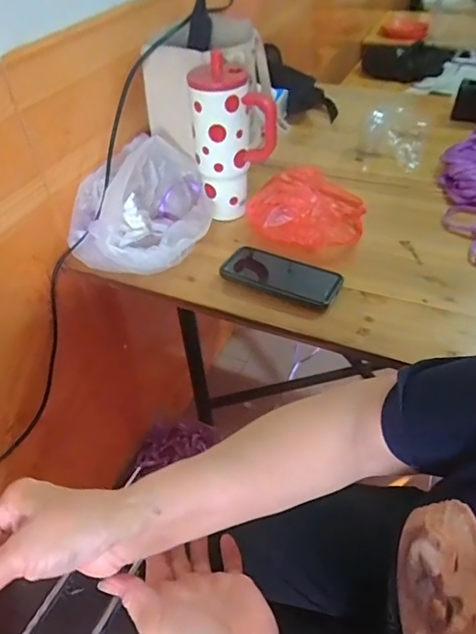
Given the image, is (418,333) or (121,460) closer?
(418,333)

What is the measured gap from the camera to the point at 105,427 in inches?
42.06

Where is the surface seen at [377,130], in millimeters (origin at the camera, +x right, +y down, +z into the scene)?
(258, -344, 876)

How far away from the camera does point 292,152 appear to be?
95.9 centimetres

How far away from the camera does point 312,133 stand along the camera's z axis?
1.000 m

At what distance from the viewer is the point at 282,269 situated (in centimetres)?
66.1

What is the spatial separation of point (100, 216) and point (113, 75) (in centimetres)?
23.9

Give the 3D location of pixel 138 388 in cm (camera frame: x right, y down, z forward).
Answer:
(-24.3, 17.5, 114.5)

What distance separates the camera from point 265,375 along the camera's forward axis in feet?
4.854

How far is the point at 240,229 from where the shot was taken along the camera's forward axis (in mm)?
744

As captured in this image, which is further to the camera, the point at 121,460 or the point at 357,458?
the point at 121,460

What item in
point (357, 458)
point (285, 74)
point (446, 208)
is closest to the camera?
point (357, 458)

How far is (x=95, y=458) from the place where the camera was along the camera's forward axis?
104.0 cm

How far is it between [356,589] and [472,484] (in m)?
0.281

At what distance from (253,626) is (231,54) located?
0.715 m

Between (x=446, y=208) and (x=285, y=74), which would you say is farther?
(x=285, y=74)

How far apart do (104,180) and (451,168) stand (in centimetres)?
59.0

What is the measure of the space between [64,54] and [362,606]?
2.517ft

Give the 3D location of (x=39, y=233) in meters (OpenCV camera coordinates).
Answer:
(-0.291, -0.123, 0.691)

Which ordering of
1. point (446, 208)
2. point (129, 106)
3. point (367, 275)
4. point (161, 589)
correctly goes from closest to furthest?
point (161, 589), point (367, 275), point (446, 208), point (129, 106)

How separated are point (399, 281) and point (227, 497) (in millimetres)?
424

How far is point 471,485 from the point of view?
0.928 ft

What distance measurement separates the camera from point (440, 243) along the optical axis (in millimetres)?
717
